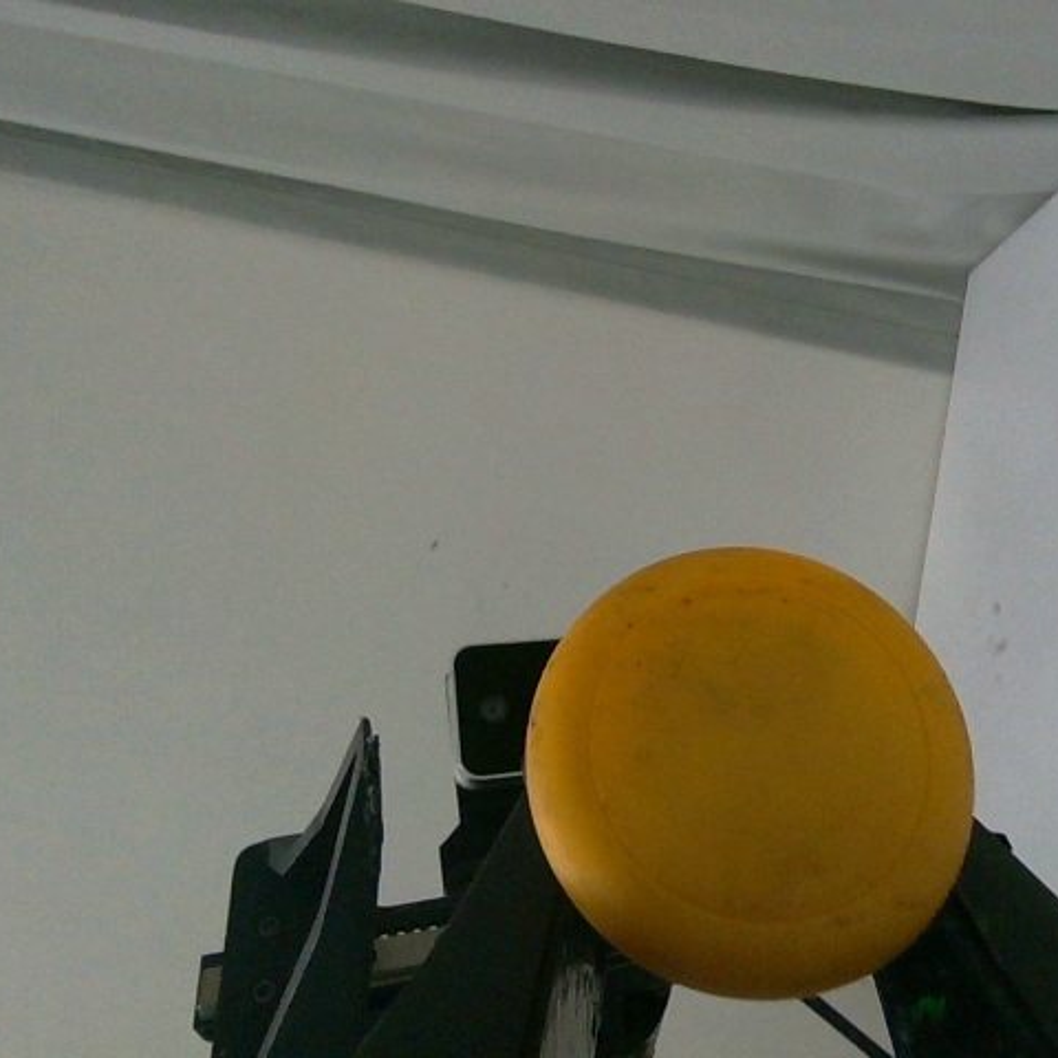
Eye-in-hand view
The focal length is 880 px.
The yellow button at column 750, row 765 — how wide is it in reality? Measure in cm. About 3.5 cm across.
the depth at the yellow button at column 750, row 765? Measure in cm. About 6.8 cm from the camera.
